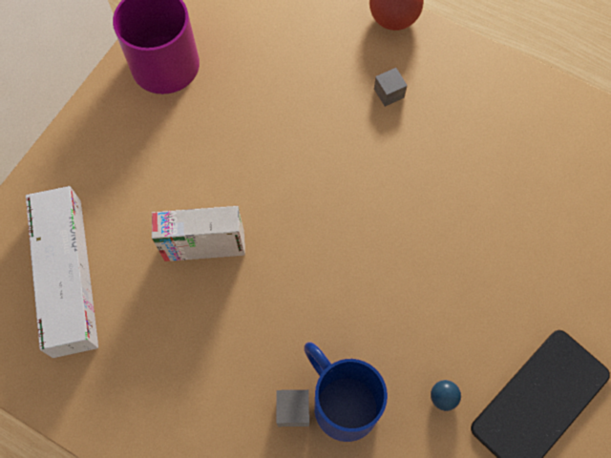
Tell me how far into the scene the spot at 333,387 sits, measured from the camera. In cm, please.
Answer: 76.6 centimetres from the camera.
Checking: how far is the box at 60,273 from my camera right now? In cm, please.
Answer: The camera is 77.3 centimetres from the box at 60,273.
Find the distance between the mug at 347,395 and the camera. In cm, please.
Answer: Close to 76.3 centimetres.
